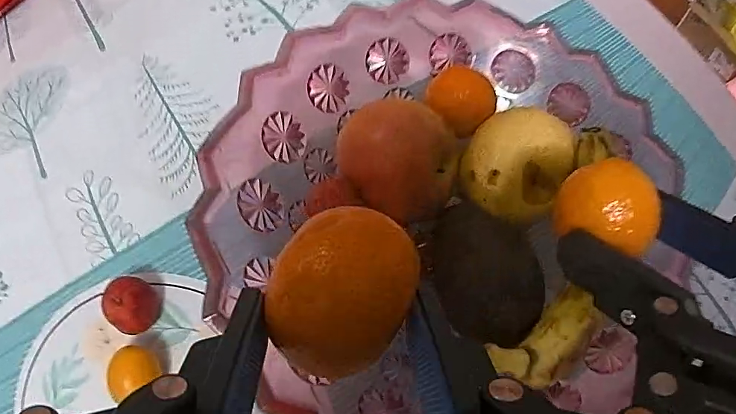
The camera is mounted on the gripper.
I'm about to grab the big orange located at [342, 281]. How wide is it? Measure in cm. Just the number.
3.5
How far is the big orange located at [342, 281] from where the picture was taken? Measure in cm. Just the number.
10.2
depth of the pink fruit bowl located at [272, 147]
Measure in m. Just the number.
0.253
